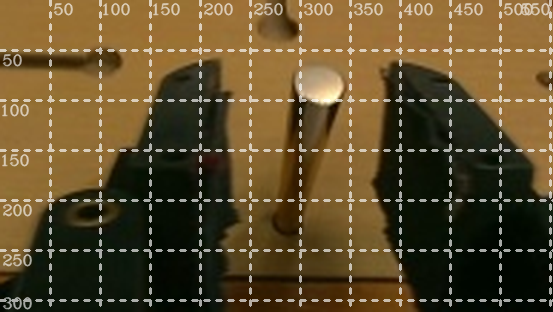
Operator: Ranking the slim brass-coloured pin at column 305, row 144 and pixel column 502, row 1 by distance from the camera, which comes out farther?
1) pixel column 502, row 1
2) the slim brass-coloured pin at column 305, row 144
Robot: 1
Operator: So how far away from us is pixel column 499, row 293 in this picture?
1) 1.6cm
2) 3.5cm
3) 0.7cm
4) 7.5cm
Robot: 4
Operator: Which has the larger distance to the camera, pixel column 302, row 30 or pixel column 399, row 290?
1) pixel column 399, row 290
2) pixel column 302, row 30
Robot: 2
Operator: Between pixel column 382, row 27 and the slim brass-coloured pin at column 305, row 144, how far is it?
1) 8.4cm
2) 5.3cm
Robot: 1
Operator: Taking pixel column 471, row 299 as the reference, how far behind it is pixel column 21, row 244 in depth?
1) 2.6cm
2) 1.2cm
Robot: 1
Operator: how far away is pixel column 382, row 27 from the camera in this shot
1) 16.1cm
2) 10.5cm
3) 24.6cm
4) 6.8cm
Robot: 1
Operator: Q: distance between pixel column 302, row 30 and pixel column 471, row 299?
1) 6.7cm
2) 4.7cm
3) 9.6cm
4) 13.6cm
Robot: 3
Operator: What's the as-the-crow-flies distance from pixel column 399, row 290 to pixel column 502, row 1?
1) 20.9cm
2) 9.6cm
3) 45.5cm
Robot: 2
